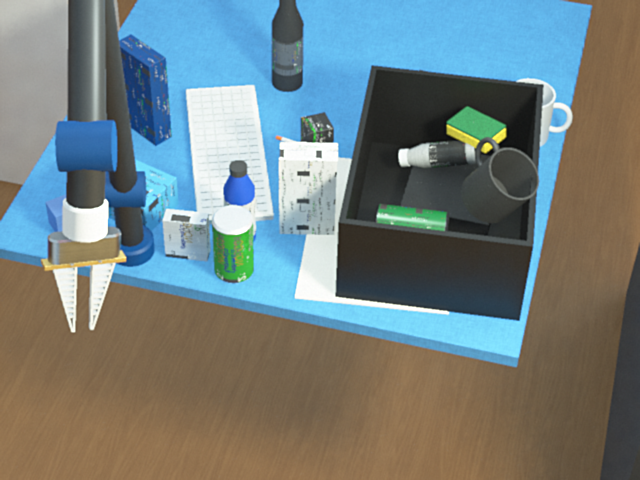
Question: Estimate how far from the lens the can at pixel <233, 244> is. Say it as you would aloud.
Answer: Seven feet.

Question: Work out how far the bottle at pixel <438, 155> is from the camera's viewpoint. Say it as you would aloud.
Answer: Eight feet.

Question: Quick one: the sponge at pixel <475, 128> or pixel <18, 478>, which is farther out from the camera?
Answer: Pixel <18, 478>.

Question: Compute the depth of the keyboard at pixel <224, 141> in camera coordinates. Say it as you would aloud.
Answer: Eight feet.

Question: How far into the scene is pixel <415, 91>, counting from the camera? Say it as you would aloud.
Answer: Eight feet.

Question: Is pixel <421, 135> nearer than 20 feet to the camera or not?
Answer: Yes.

